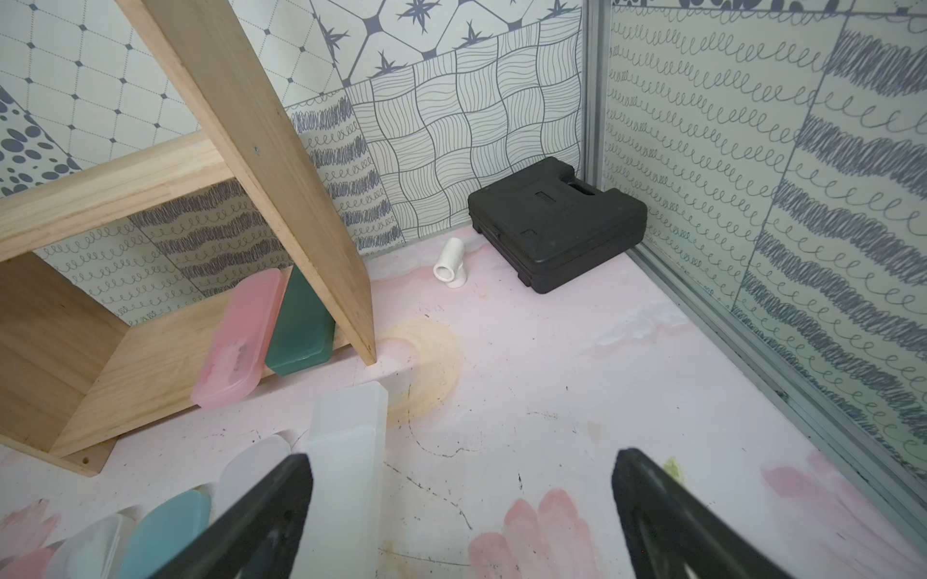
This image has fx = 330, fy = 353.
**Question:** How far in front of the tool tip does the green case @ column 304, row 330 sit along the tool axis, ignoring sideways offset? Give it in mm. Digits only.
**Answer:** 264

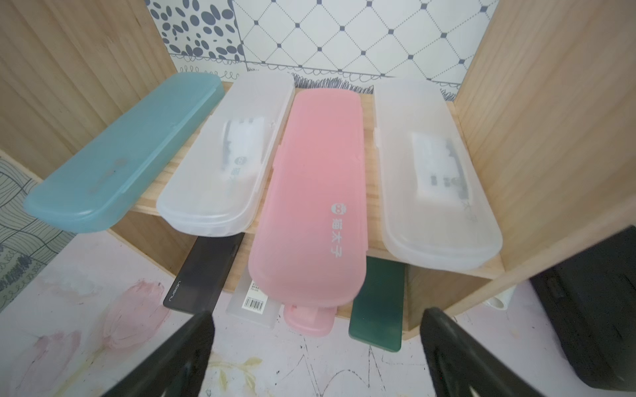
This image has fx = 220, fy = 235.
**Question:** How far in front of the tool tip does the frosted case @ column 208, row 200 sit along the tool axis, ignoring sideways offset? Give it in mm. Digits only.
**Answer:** 86

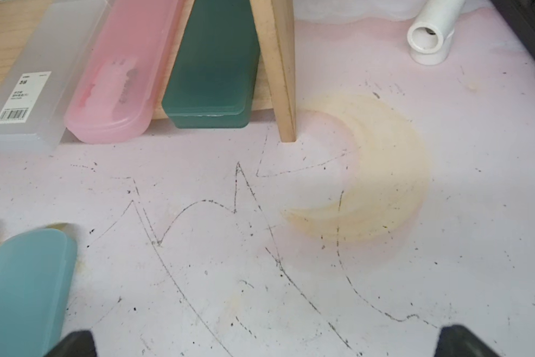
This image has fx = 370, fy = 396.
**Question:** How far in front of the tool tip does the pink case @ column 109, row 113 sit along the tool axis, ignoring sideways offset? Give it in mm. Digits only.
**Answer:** 222

